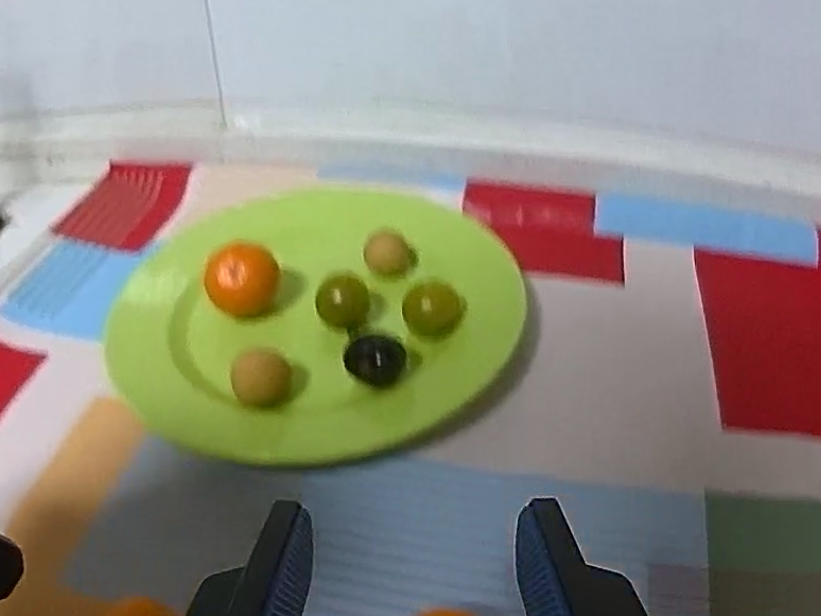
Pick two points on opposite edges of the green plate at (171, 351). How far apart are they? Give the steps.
Physical size: about 21.4 cm
Edge pixels: (108, 371), (523, 283)
Size in pixels = sqrt((523 - 108)^2 + (371 - 283)^2) = 424 px
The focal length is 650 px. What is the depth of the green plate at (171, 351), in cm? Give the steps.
Depth = focal length * physical size / size in pixels = 650 * 21.4 / 424 = 32.8 cm
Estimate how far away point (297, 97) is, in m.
0.435
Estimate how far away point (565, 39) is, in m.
0.366
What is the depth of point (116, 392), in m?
0.309
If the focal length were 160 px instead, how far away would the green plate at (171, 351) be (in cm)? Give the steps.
Depth = focal length * physical size / size in pixels = 160 * 21.4 / 424 = 8.1 cm
